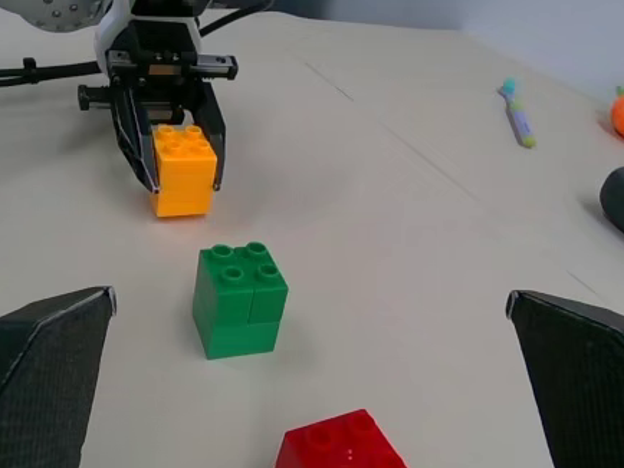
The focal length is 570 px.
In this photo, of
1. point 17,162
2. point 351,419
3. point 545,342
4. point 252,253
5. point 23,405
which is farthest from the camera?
point 17,162

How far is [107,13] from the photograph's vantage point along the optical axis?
0.326 m

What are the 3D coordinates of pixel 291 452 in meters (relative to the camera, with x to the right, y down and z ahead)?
(-0.007, 0.069, 0.176)

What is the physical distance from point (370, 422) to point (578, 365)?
0.116 meters

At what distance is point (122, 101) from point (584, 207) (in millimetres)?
368

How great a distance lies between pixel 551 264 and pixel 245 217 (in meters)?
0.208

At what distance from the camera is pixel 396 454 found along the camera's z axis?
179 mm

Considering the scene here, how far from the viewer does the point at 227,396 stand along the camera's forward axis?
0.766ft

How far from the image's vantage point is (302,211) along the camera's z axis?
37.1 cm

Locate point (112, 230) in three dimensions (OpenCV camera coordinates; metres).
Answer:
(-0.112, -0.002, 0.313)

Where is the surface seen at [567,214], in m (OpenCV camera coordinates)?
(0.201, -0.015, 0.461)

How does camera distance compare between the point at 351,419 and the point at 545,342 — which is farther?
the point at 351,419

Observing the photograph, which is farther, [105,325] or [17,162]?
[17,162]

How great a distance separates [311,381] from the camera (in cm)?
25.1

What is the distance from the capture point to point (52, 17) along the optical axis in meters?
0.351

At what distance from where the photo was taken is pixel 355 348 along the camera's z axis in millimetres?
275

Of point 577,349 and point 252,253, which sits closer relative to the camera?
point 577,349

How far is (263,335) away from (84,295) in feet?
0.540

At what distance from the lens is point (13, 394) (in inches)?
2.38

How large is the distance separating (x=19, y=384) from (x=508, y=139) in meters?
0.570

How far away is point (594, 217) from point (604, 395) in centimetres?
43.4

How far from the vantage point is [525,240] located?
0.411 metres

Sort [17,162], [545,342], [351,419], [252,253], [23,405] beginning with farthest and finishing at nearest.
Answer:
[17,162] → [252,253] → [351,419] → [545,342] → [23,405]
